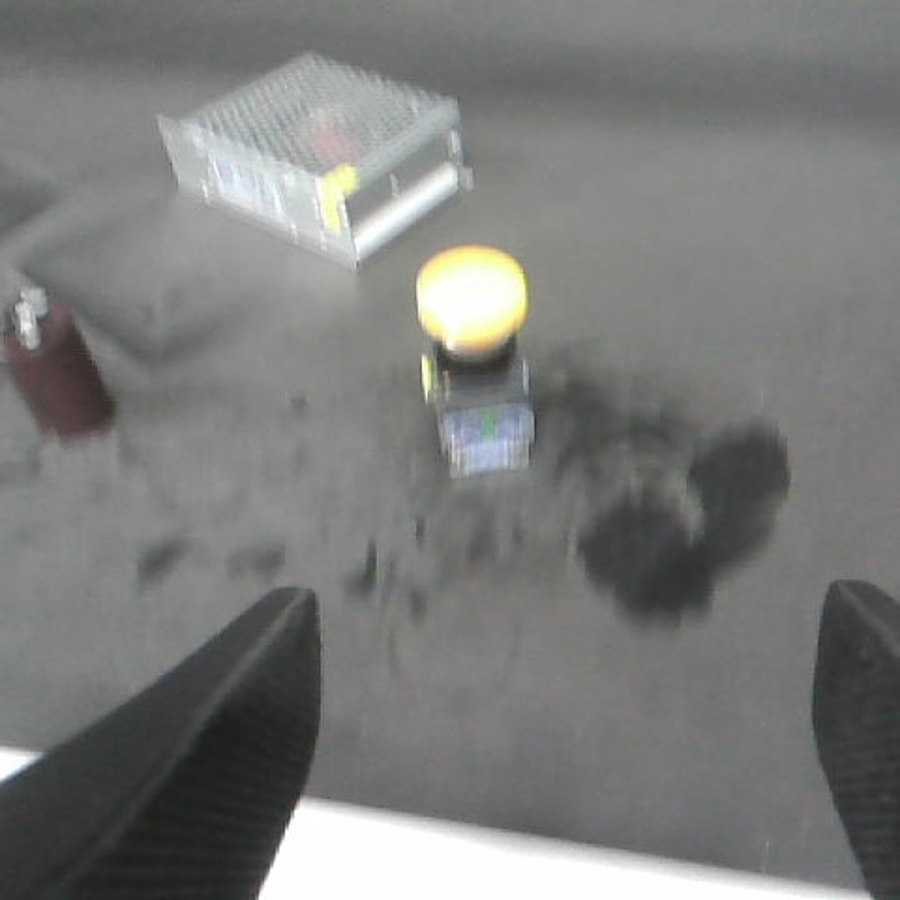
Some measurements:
### Tell me the along-axis distance from the gripper's tips to the yellow cap. (Unit: cm)
21.2 centimetres

### Give the lateral move that would center the gripper on the yellow cap. (Unit: cm)
3.1 centimetres to the left

